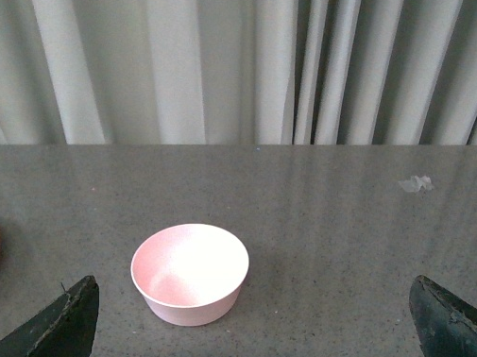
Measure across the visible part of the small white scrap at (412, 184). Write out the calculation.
Real size ~ 5.2 cm
Edge pixels: (399, 184), (432, 184)
Size in the image = 432 - 399 = 33 px
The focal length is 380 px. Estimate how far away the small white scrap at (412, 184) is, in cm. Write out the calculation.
Depth = focal length * real size / size in the image = 380 * 5.2 / 33 = 59.9 cm
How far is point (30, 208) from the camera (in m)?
0.542
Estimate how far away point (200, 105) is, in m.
0.671
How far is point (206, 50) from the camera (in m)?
0.616
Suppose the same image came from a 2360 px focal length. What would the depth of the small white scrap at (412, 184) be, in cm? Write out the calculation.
Depth = focal length * real size / size in the image = 2360 * 5.2 / 33 = 371.9 cm
